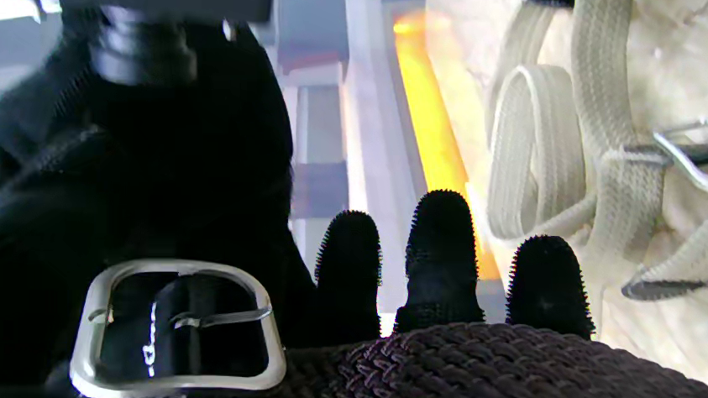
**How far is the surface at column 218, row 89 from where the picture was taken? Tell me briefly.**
Roughly 13 cm from the viewpoint.

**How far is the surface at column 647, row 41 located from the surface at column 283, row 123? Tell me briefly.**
About 22 cm apart.

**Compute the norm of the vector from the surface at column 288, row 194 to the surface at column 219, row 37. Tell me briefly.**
roughly 6 cm

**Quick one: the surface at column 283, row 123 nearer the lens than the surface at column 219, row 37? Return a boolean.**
false

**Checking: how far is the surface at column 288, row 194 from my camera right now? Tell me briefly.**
Depth: 16 cm.

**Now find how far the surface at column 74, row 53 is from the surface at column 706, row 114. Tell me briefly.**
Estimated: 26 cm.

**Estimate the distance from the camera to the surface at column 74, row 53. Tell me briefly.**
It's about 11 cm away.

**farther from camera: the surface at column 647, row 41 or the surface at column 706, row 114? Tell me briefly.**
It's the surface at column 647, row 41.

